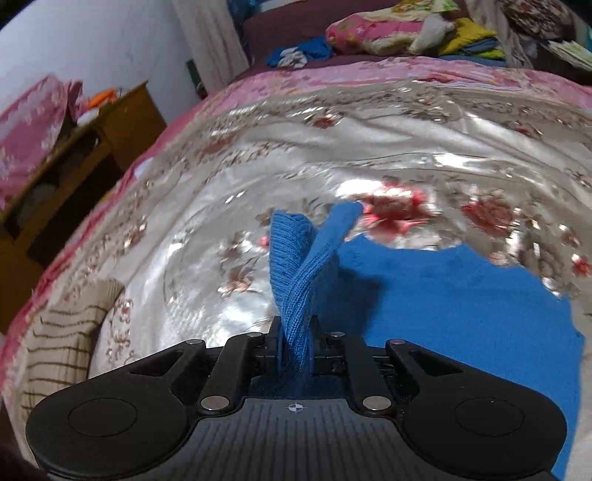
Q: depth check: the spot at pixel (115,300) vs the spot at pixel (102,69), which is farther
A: spot at pixel (102,69)
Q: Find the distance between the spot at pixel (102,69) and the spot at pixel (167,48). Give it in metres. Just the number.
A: 0.611
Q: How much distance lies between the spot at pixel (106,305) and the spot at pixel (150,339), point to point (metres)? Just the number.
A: 0.129
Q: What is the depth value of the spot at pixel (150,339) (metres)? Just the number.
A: 0.292
